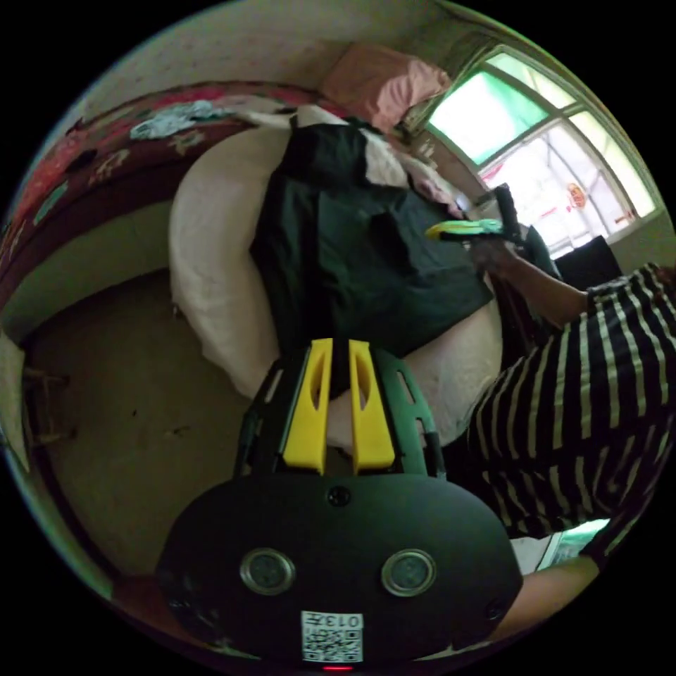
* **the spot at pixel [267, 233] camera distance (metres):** 0.25
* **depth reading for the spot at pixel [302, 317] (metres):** 0.26
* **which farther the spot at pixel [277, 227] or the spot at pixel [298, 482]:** spot at pixel [277, 227]
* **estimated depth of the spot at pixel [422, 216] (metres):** 0.55
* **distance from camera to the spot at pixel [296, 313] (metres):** 0.25
